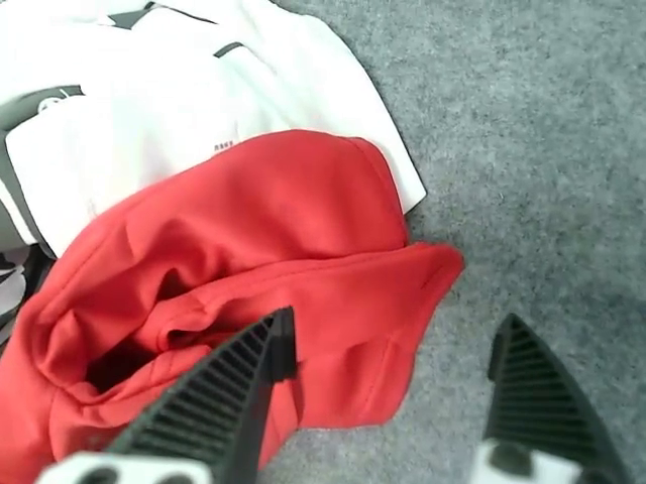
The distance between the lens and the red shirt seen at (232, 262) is 16.6 centimeters.
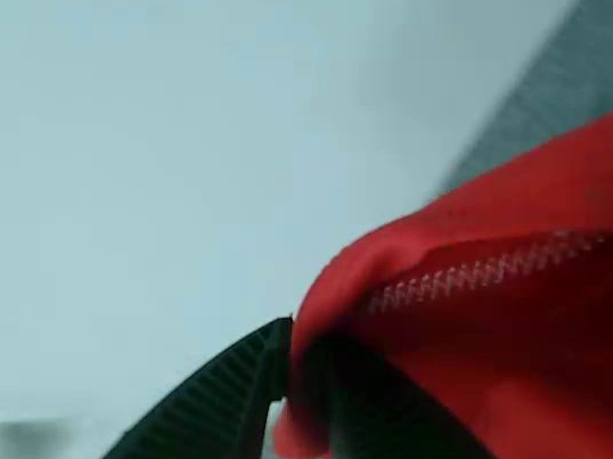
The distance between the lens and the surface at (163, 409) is 9.7 centimeters.
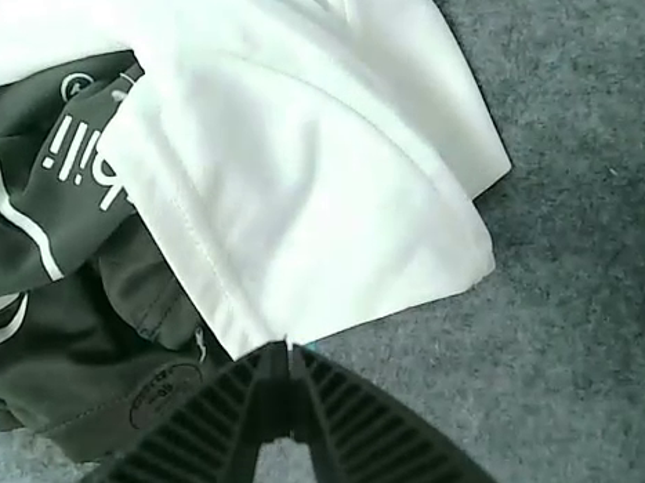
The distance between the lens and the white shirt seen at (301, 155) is 20.4 centimeters.
